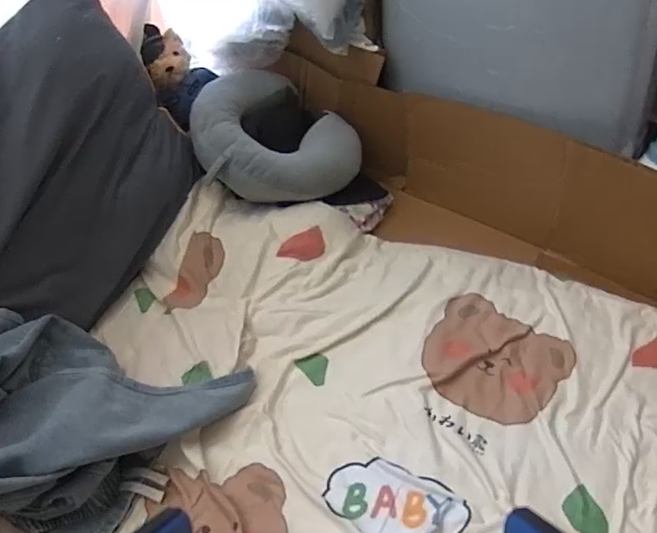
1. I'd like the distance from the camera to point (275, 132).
About 92.6 centimetres
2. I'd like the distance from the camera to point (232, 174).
About 86.0 centimetres
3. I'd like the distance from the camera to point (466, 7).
About 79.8 centimetres
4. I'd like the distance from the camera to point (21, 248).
About 69.9 centimetres
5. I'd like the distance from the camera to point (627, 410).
About 65.9 centimetres
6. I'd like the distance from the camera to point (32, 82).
About 67.4 centimetres
